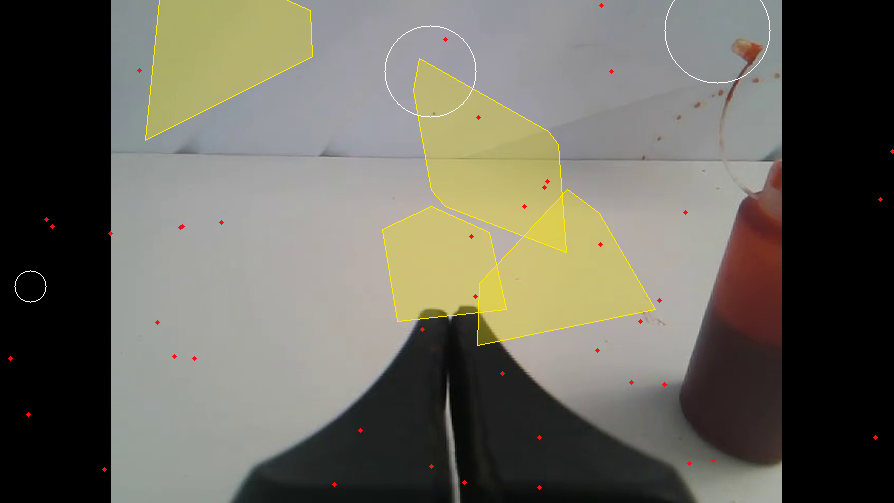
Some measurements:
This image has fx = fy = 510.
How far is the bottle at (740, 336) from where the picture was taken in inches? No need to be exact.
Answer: 11 in
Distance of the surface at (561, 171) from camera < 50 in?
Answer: yep
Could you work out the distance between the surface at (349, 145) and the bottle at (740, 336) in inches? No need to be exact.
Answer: 20 in
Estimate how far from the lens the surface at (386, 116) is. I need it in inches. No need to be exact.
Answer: 25 in
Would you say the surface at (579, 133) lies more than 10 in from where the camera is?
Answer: yep
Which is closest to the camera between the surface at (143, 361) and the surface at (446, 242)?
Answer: the surface at (143, 361)
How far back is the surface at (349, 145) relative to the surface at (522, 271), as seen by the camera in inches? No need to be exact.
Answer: 8 in
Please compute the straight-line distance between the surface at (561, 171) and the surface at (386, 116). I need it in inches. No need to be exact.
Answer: 9 in
